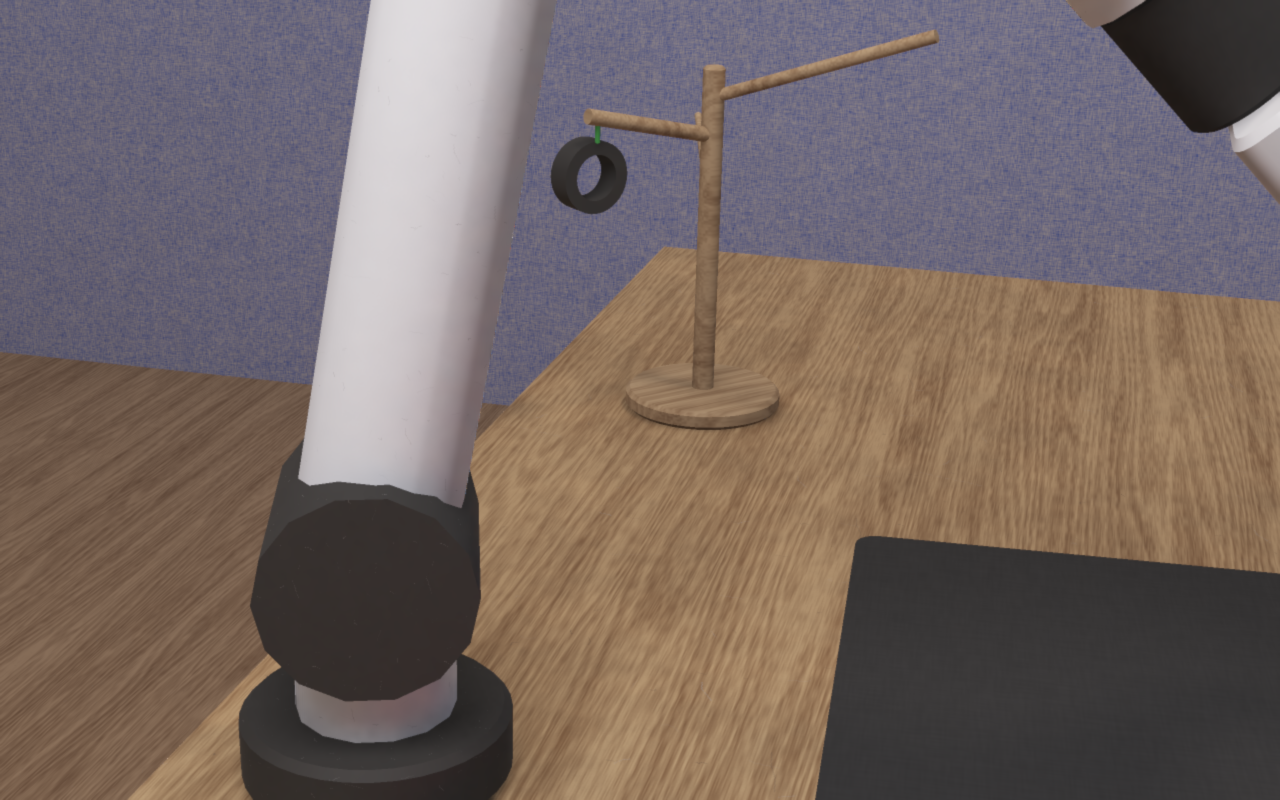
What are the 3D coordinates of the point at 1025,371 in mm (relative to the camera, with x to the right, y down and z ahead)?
(308, -23, 1405)

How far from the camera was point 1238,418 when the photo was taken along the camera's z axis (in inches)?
51.72

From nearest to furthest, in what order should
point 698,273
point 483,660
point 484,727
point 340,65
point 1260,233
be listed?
point 484,727 < point 483,660 < point 698,273 < point 1260,233 < point 340,65

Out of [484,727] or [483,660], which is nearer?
[484,727]

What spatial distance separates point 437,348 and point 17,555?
2690mm

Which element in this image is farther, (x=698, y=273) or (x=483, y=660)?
(x=698, y=273)

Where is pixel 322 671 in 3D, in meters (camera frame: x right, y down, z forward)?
(-0.137, 0.117, 0.758)

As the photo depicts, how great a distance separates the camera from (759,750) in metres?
0.857

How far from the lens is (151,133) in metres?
3.969

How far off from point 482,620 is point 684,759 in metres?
0.178

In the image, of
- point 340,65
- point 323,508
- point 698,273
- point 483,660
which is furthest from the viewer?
point 340,65

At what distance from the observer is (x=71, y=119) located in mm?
4005

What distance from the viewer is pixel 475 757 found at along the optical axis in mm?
789

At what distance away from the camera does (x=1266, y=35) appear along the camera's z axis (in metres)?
0.745

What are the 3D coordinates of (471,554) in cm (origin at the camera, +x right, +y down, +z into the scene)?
(-7.3, 6.7, 75.7)

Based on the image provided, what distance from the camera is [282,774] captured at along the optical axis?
0.776 m

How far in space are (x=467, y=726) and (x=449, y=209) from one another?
245 millimetres

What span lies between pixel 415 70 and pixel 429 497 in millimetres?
183

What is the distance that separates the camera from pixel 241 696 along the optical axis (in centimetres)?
89.5

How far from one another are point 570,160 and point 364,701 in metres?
0.508

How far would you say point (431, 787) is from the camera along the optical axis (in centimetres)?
77.7

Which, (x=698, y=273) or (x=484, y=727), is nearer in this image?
(x=484, y=727)

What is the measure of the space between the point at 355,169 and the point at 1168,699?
1.648 ft
